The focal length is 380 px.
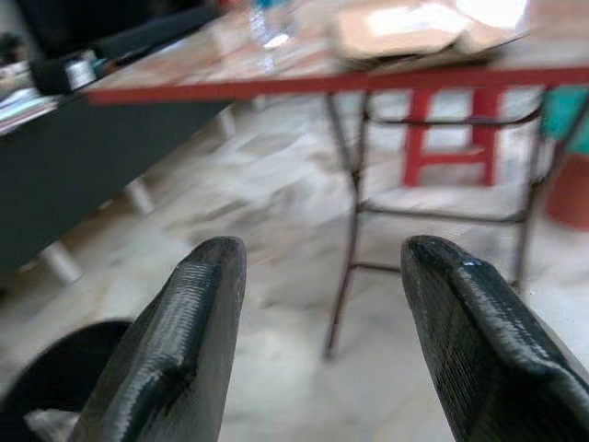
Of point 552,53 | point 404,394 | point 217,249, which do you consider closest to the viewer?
point 217,249

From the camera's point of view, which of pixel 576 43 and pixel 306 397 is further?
pixel 306 397

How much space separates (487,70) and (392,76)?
75 millimetres

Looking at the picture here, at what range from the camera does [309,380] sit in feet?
2.822

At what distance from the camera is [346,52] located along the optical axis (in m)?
0.344

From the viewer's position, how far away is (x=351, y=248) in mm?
919

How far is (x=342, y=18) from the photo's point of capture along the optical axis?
453 mm

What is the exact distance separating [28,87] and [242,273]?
4.463 feet

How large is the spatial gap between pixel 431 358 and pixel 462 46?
31.6 centimetres

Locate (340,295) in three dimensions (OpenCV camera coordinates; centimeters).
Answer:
(10.6, 17.2, 89.7)

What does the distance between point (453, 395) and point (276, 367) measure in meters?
0.886

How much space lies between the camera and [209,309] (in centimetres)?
6.3

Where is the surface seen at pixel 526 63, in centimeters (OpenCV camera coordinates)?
(18.4, -12.8, 29.6)

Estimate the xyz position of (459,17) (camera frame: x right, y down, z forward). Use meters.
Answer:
(0.174, -0.220, 0.395)

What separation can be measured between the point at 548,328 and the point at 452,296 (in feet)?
0.052

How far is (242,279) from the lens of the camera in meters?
0.101

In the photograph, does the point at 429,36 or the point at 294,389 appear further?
the point at 294,389

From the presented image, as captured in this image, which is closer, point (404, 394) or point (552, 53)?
point (552, 53)

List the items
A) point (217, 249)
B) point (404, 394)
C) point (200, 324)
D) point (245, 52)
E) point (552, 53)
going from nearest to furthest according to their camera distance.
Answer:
1. point (200, 324)
2. point (217, 249)
3. point (552, 53)
4. point (245, 52)
5. point (404, 394)

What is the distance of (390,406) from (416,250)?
827 mm

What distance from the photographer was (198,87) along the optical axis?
0.408m

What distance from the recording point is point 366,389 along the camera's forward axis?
0.833 meters

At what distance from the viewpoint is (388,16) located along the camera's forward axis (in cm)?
43.0
